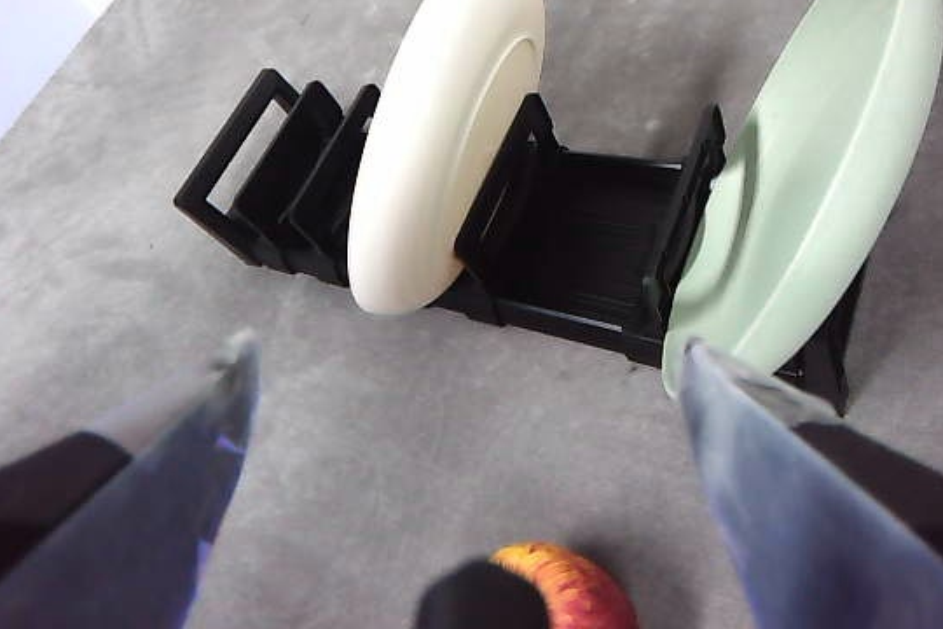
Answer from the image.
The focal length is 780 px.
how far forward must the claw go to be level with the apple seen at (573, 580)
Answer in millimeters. 112
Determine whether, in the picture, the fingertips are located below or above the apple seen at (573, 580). above
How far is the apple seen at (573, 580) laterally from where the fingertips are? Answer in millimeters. right by 39
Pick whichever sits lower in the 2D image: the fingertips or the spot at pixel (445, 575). the spot at pixel (445, 575)
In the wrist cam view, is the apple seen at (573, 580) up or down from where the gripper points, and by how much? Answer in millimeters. down by 168
